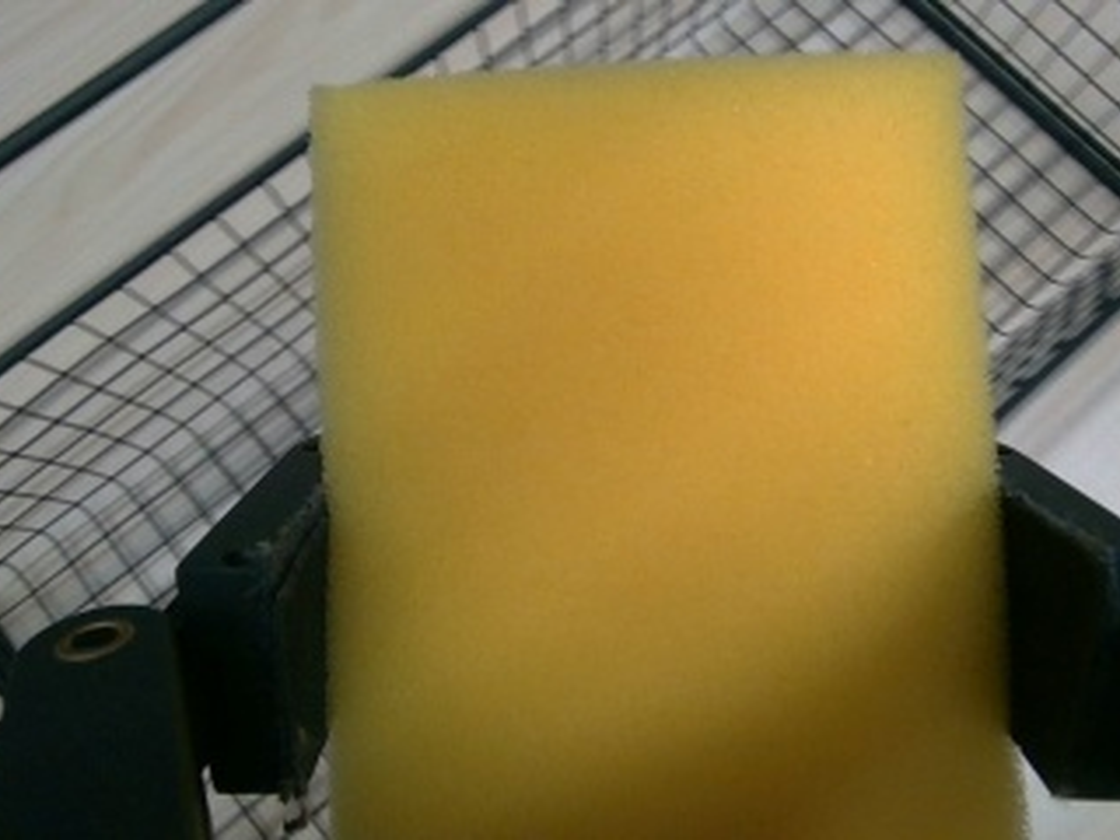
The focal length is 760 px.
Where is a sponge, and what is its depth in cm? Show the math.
Position in the image: (666, 621)
Endpoints: (330, 465), (991, 445)
Apparent span = sqrt((991 - 330)**2 + (465 - 445)**2) = 661 px
True span ~ 6.5 cm
Depth = focal length * true span / apparent span = 760 * 6.5 / 661 = 7.5 cm
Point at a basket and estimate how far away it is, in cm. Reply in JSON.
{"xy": [29, 509], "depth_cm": 23.1}
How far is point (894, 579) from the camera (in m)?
0.073
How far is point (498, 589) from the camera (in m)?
0.073
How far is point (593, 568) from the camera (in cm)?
7.2
